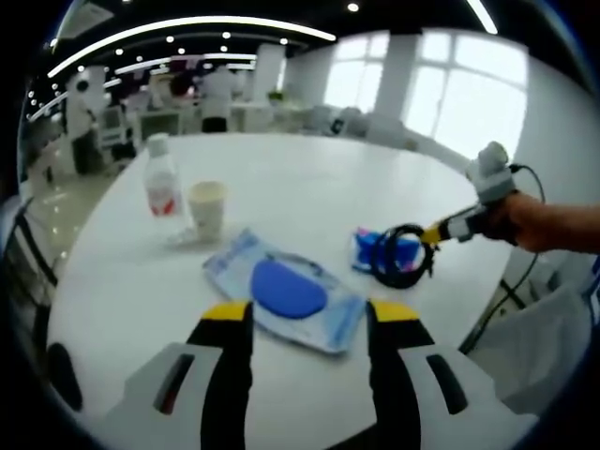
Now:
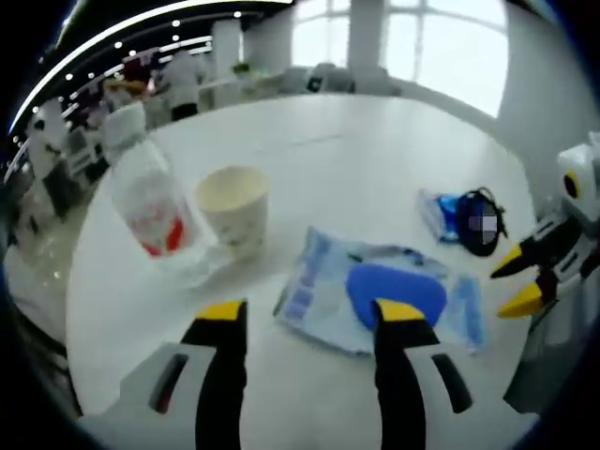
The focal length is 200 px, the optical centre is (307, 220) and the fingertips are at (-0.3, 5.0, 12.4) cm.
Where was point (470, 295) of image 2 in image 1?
[351, 308]
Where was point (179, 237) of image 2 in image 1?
[170, 209]
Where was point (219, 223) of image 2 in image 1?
[194, 209]
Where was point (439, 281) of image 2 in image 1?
[326, 291]
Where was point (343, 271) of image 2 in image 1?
[255, 260]
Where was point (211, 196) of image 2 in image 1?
[196, 193]
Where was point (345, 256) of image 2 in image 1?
[263, 252]
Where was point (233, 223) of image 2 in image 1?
[201, 211]
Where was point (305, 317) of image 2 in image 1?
[219, 274]
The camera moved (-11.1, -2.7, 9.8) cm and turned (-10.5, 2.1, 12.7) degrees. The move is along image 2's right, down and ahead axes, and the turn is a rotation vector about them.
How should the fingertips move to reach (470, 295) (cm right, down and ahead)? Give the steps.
In image 1: (351, 308)
Lens distortion: too large to triangulate
Depth by eye ≈ 15.6 cm
Right of the camera ≈ 18.2 cm
Down from the camera ≈ 8.4 cm
From the fingertips = (right, down, depth) - fingertips = (18.2, 8.4, 15.6) - (-0.3, 5.0, 12.4) = (18.5, 3.4, 3.2) cm
Between the fingers? no
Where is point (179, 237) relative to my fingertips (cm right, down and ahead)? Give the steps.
In image 1: (170, 209)
Lens distortion: too large to triangulate
Depth by eye ≈ 13.0 cm
Right of the camera ≈ -9.8 cm
Down from the camera ≈ 1.3 cm
From the fingertips = (right, down, depth) - fingertips = (-9.8, 1.3, 13.0) - (-0.3, 5.0, 12.4) = (-9.5, -3.7, 0.6) cm
Between the fingers? no
